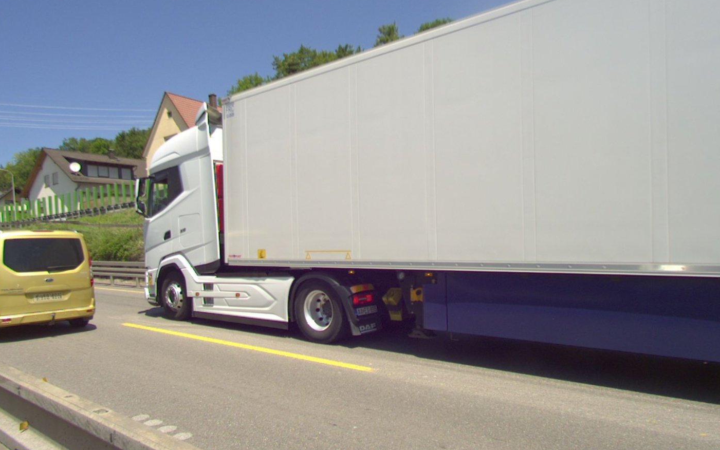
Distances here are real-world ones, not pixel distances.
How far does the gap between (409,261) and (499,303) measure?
1967 millimetres

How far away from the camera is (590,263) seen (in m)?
5.14

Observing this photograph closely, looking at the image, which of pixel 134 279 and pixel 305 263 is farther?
pixel 134 279

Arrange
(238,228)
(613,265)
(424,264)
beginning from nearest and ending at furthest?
(613,265) → (424,264) → (238,228)

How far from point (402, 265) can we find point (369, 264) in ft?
1.65

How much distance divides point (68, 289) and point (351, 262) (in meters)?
4.10

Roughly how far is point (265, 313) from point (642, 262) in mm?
5421

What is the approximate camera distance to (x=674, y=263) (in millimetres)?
4690

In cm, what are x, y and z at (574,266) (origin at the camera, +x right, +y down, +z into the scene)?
(215, 41, 523)

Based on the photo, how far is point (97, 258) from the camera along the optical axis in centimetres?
806

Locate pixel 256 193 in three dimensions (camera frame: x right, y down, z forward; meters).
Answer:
(-1.70, -0.50, 8.39)

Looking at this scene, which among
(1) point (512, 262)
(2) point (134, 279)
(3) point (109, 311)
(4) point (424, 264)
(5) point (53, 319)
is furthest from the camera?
(2) point (134, 279)

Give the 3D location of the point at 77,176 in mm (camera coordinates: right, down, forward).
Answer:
(-30687, -5149, 54608)

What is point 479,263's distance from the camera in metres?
5.85

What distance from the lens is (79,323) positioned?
23.6 ft

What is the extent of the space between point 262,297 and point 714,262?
19.7 ft

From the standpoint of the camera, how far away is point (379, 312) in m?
7.01

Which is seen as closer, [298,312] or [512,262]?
[512,262]

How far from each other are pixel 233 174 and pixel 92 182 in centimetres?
5371

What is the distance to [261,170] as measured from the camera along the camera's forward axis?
28.4 feet

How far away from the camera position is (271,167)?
28.9 ft

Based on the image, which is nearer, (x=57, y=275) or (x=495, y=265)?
(x=495, y=265)

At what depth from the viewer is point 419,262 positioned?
251 inches
